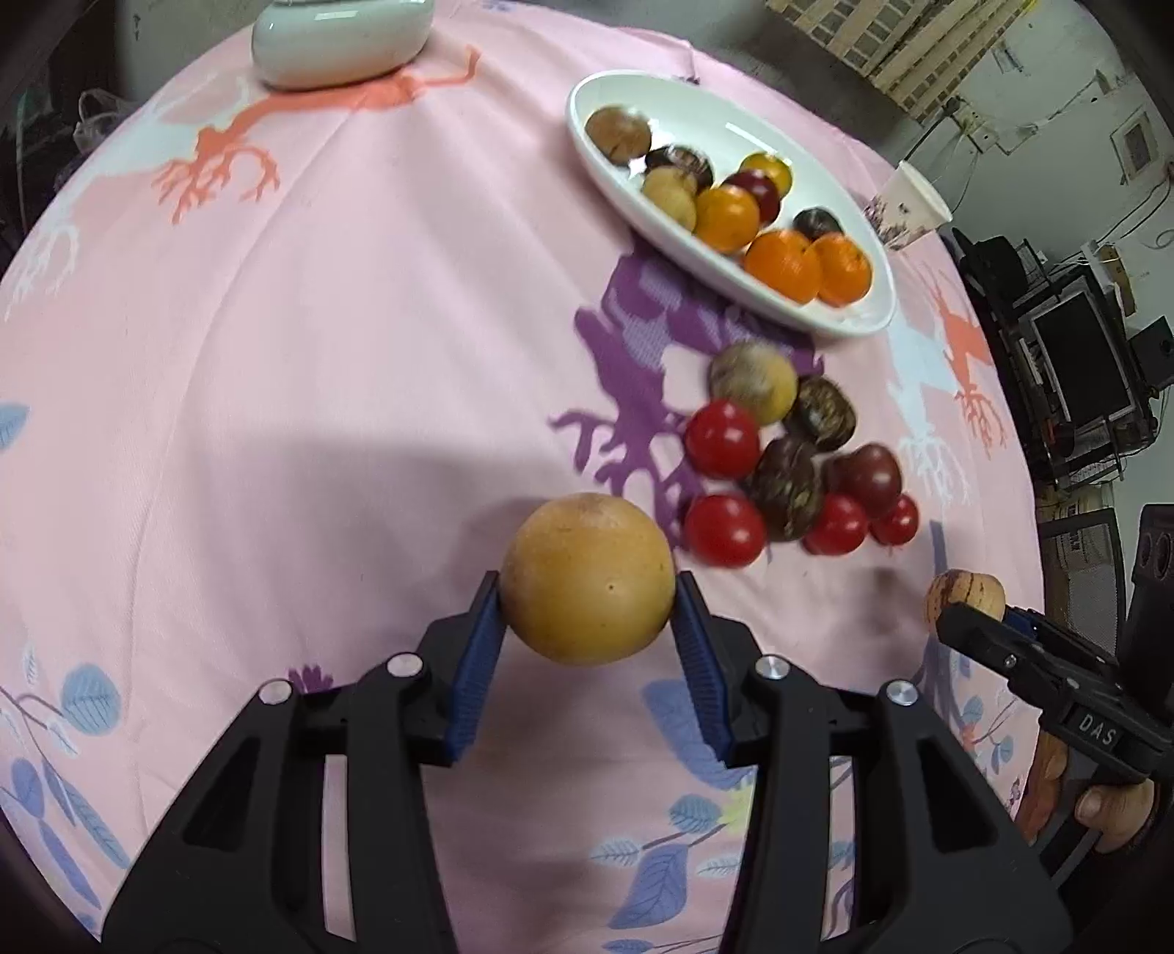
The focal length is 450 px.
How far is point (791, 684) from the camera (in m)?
0.07
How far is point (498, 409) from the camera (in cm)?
16.1
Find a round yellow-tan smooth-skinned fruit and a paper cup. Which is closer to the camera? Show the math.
Round yellow-tan smooth-skinned fruit: pixel (588, 581), depth ≈ 9.9 cm
Paper cup: pixel (907, 210), depth ≈ 27.9 cm
Depths: 9.9 < 27.9
Closer to the camera: round yellow-tan smooth-skinned fruit
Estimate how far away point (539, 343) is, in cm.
17.4
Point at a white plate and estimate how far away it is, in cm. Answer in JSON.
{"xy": [690, 117], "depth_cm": 27.0}
